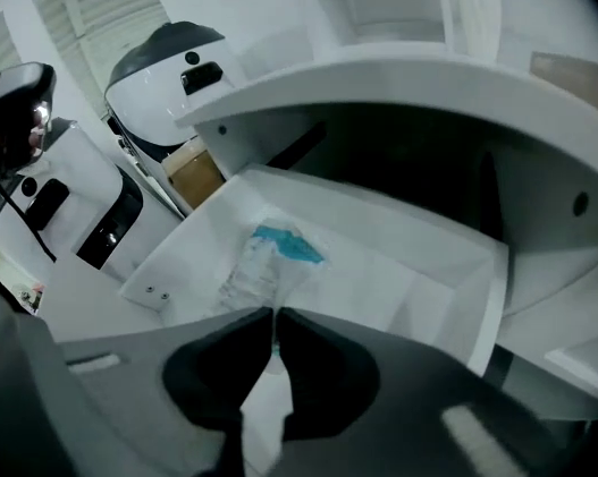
Question: What's the camera's distance to the point at (322, 305)? In centimetres, please. Use a full sentence.
Answer: In camera coordinates, the point at (322, 305) has a depth of 21.6cm.

Question: Tell me how far into the scene the point at (179, 131) sits, measured from the camera. In centimetres, please. Use a full sentence.
Answer: From the viewpoint of this photo, the point at (179, 131) is 43.4cm away.

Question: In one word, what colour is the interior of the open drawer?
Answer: White

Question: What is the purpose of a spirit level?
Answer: A spirit level is used to check whether a surface is perfectly horizontal or vertical.

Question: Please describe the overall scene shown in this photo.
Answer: The photo looks down past a dark gripper into an open drawer that holds a clear, crinkled package with a coloured section. The drawer belongs to a piece of furniture with a curved upper edge. Pale, rounded machines with dark panels stand to the left.

Question: Estimate how far from the lens the point at (328, 138) is. In centimetres, please. Tell me briefly.
Answer: The point at (328, 138) lies at roughly 43.4cm from the camera.

Question: Which is more close to camera, the point at (260, 121) or the drawer at (401, 274)? Use a full sentence.
Answer: Between the point at (260, 121) and the drawer at (401, 274), the one that comes first in depth is the drawer at (401, 274).

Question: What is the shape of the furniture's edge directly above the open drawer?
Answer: The edge is curved, forming a broad arc.

